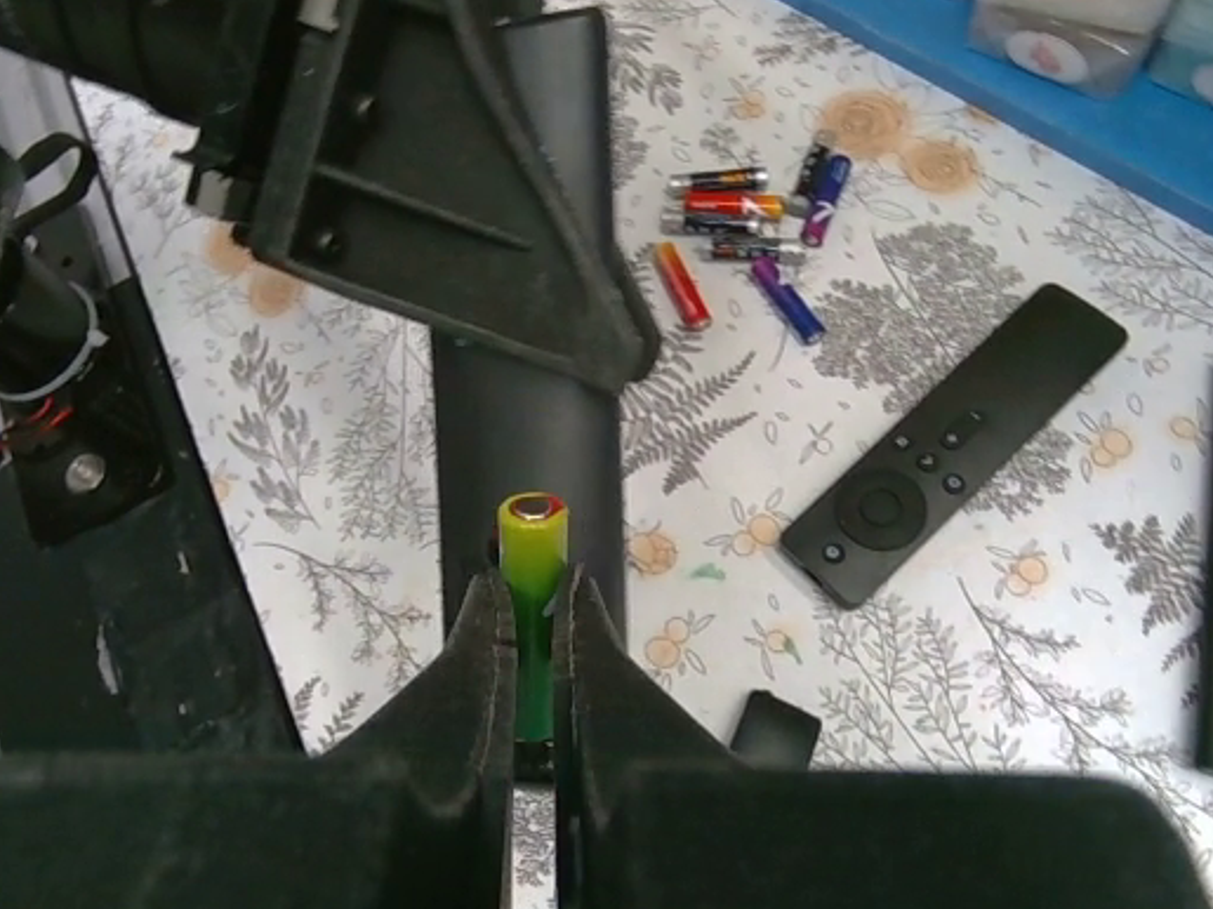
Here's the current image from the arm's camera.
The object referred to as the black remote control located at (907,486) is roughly 151 mm long.
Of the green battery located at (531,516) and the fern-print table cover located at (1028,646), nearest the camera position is the green battery.
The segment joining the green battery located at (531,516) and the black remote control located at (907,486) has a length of 240 mm.
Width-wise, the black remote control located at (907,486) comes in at 36 mm.
